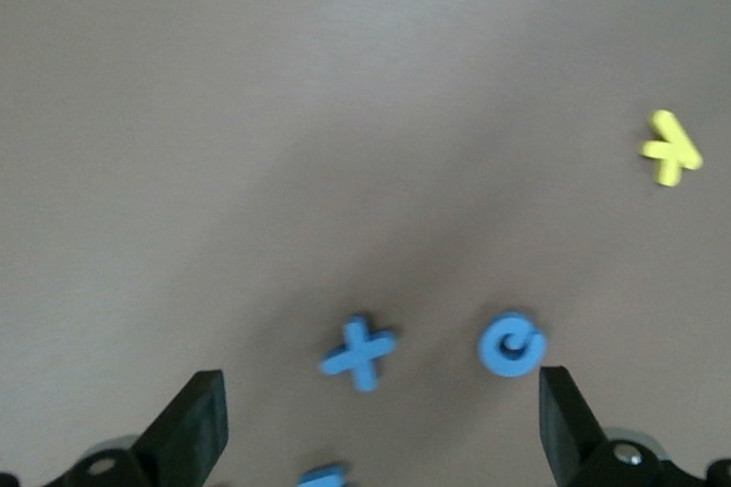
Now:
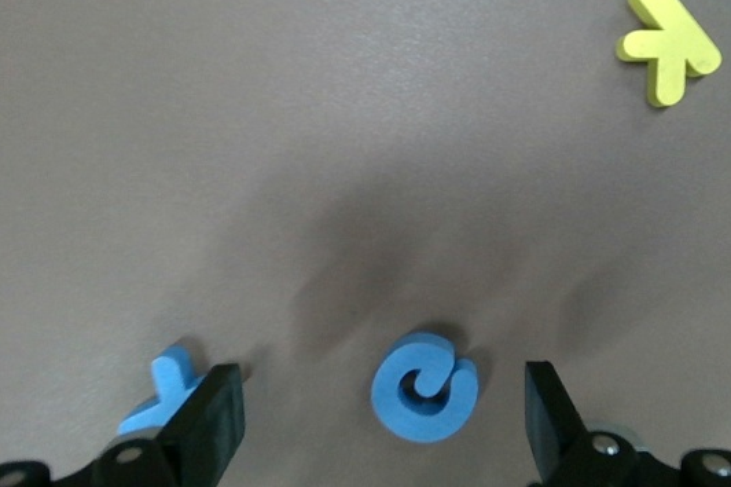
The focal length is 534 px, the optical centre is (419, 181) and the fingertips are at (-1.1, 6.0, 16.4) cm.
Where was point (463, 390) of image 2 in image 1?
[536, 345]
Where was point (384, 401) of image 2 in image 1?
[485, 351]
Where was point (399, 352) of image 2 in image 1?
[497, 323]
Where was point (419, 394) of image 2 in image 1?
[508, 348]
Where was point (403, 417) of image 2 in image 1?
[498, 361]
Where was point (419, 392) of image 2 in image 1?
[508, 347]
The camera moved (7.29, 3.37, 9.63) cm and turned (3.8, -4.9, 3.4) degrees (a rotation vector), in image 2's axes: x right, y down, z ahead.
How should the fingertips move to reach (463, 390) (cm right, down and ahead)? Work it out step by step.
In image 1: (536, 345)
Lens distortion: small
With the camera's turn undone = (536, 345) rotated by (-3.8, 4.9, -3.4) degrees = (599, 380)
Disparity in x = 599 - 463 = 136 px
Pixels from centre = 599 - 419 = 180 px
Depth = (focal length * move right - pixels from centre * move ahead) / disparity = (534 * 7.29 - 180 * 9.63) / 136 = (3892.86 - 1733.4) / 136 = 2159.46 / 136 = 15.9 cm
Right of the camera = (x - centre x) * depth / focal length = (463 - 419) * 15.9 / 534 = 1.3 cm
Down from the camera = (y - centre y) * depth / focal length = (390 - 181) * 15.9 / 534 = 6.2 cm
Offset = (right, down, depth) - fingertips = (1.3, 6.2, 15.9) - (-1.1, 6.0, 16.4) = (2.4, 0.2, -0.5) cm
Between the fingers? maybe
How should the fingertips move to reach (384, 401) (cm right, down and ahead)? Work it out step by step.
In image 1: (485, 351)
Lens distortion: small
With the camera's turn undone = (485, 351) rotated by (-3.8, 4.9, -3.4) degrees = (546, 388)
Disparity in x = 546 - 384 = 162 px
Pixels from centre = 546 - 419 = 127 px
Depth = (focal length * move right - pixels from centre * move ahead) / disparity = (534 * 7.29 - 127 * 9.63) / 162 = (3892.86 - 1223.01) / 162 = 2669.85 / 162 = 16.5 cm
Right of the camera = (x - centre x) * depth / focal length = (384 - 419) * 16.5 / 534 = -1.1 cm
Down from the camera = (y - centre y) * depth / focal length = (401 - 181) * 16.5 / 534 = 6.8 cm
Offset = (right, down, depth) - fingertips = (-1.1, 6.8, 16.5) - (-1.1, 6.0, 16.4) = (0.0, 0.8, 0.1) cm
Between the fingers? yes
